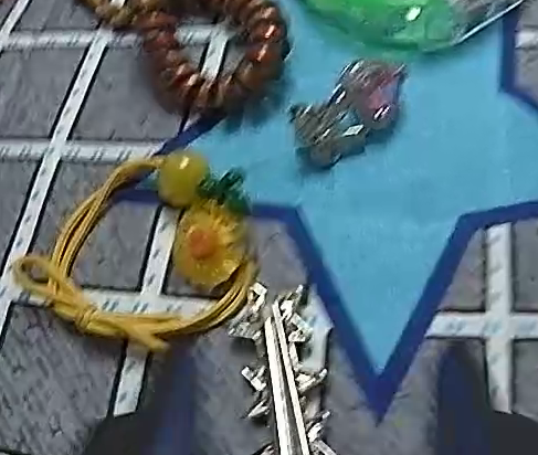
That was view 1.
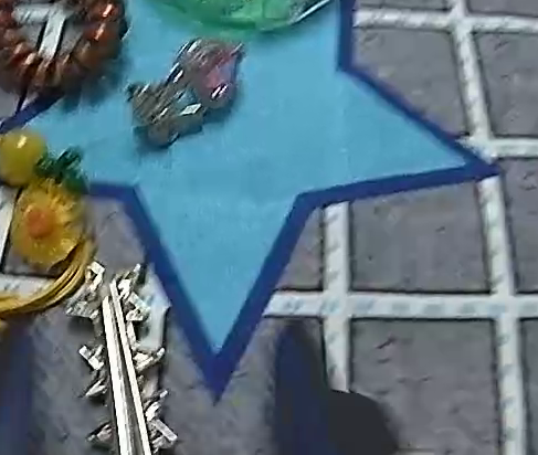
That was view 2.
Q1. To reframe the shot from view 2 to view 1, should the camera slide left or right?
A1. Left

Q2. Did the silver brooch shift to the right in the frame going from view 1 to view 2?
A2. No

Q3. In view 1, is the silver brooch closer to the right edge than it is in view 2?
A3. Yes

